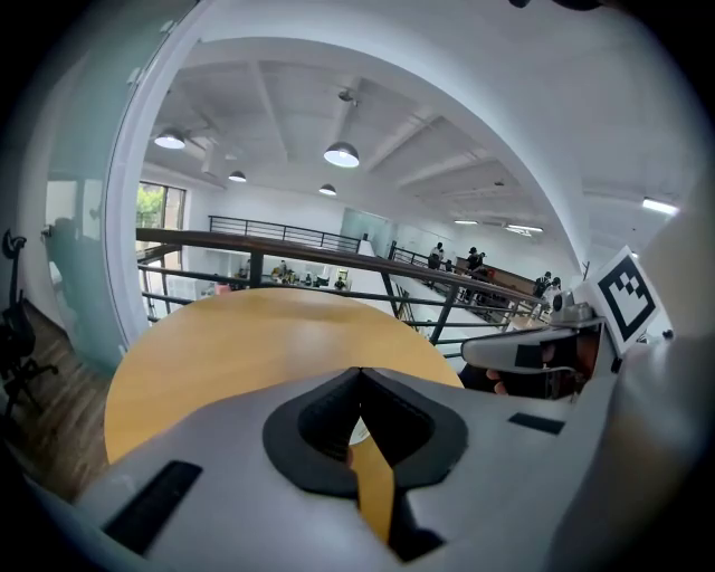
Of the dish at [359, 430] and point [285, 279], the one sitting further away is point [285, 279].
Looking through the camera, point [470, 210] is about 589 cm away.
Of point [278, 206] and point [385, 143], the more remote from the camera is point [278, 206].
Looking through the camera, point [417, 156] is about 410 cm away.
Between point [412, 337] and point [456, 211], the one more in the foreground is point [412, 337].
